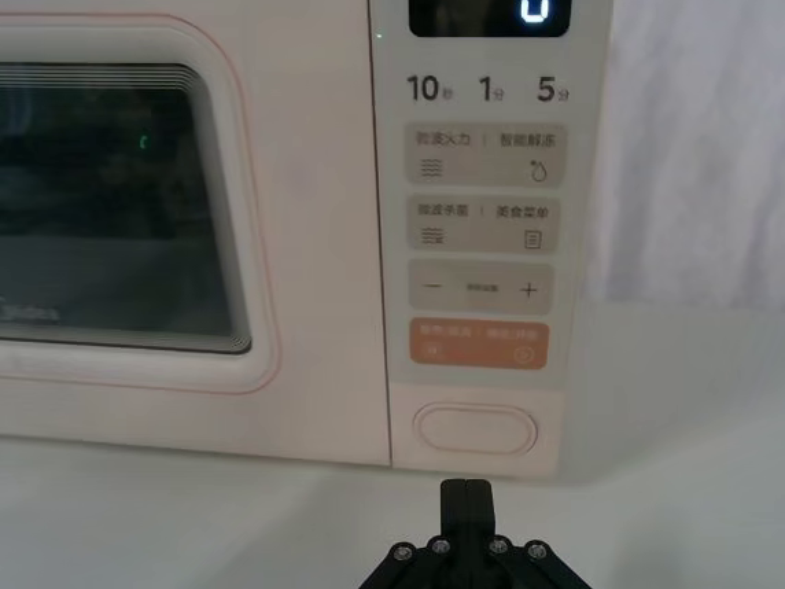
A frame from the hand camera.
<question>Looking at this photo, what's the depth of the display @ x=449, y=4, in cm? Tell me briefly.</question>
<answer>The depth of the display @ x=449, y=4 is 17.4 cm.</answer>
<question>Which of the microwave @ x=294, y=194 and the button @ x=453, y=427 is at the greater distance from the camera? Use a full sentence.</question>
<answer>Of the pair the microwave @ x=294, y=194 and the button @ x=453, y=427, the one farther out is the button.</answer>
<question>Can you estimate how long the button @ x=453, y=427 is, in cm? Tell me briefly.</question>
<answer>The estimated length of the button @ x=453, y=427 is 5.7 cm.</answer>
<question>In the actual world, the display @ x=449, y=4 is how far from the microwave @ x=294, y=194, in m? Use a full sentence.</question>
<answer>Measured in 3D, the distance from the display @ x=449, y=4 to the microwave @ x=294, y=194 is 0.088 m.</answer>
